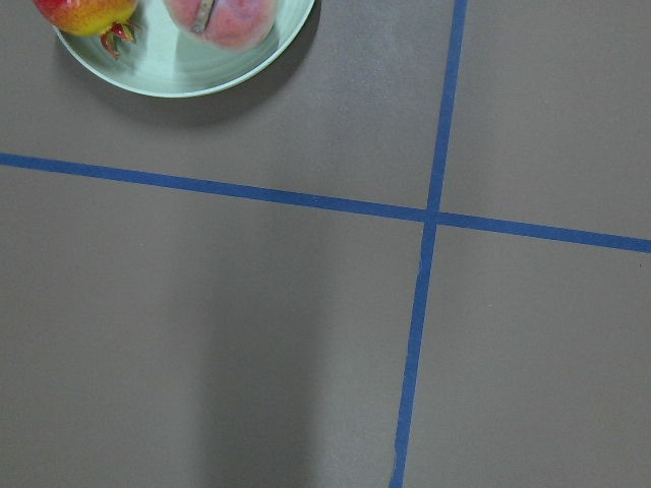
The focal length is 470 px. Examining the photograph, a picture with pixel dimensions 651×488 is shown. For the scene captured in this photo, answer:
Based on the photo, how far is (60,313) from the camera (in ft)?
1.25

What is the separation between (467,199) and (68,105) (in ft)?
1.10

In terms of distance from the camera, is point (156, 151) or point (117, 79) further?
point (156, 151)

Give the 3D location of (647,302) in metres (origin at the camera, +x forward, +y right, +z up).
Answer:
(0.361, 0.248, -0.047)

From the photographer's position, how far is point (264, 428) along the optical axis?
36.9 centimetres

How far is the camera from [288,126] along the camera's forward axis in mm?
380

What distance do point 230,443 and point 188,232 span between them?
17.1 centimetres

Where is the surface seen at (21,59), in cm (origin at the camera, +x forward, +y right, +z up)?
(39.3, -25.6, 15.4)

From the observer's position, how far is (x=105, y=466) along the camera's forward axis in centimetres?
37.2

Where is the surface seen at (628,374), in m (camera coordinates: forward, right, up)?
(0.359, 0.232, -0.102)

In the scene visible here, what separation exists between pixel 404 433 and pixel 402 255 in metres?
0.14

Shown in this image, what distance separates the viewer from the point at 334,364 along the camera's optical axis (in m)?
0.37

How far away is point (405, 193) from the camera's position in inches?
14.70

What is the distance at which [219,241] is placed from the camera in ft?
1.24

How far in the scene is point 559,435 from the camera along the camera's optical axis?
35.9cm

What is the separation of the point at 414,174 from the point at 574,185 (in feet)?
0.41

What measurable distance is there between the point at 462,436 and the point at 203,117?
32.6cm

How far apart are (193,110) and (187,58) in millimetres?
40

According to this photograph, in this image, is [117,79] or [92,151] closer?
[117,79]

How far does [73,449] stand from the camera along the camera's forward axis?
374 millimetres
